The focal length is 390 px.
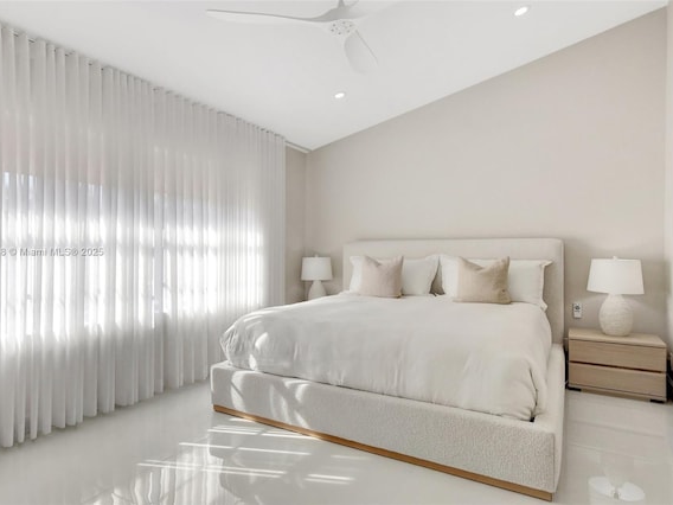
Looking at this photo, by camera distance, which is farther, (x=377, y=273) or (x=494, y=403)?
(x=377, y=273)

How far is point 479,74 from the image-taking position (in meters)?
3.90

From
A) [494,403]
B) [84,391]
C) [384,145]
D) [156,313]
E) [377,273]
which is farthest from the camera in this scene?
[384,145]

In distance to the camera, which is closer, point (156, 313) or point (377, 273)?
point (156, 313)

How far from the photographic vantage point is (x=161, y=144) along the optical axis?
3.12 metres

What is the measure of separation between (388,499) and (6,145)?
277 cm

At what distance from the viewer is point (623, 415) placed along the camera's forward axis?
272 cm

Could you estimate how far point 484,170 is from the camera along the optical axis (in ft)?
13.3

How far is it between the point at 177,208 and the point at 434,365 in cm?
240

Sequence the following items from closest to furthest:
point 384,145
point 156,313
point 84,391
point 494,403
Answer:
1. point 494,403
2. point 84,391
3. point 156,313
4. point 384,145

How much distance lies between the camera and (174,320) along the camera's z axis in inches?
126

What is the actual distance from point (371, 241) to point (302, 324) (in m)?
2.23

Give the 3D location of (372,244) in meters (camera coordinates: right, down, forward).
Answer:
(0.41, -0.09, 4.47)

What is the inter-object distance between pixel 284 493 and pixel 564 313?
3.02 meters

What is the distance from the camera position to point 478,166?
161 inches

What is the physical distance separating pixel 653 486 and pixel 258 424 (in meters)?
2.14

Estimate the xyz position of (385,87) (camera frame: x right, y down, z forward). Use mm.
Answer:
(478, -1614, 3795)

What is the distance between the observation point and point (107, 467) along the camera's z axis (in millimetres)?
2022

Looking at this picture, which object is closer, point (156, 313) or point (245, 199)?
point (156, 313)

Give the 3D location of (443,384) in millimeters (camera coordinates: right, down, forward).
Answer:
(553, 682, 2013)

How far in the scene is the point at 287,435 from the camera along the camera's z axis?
2.39 m

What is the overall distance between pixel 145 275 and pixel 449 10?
9.90 ft

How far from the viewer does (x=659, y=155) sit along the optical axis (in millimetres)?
3340
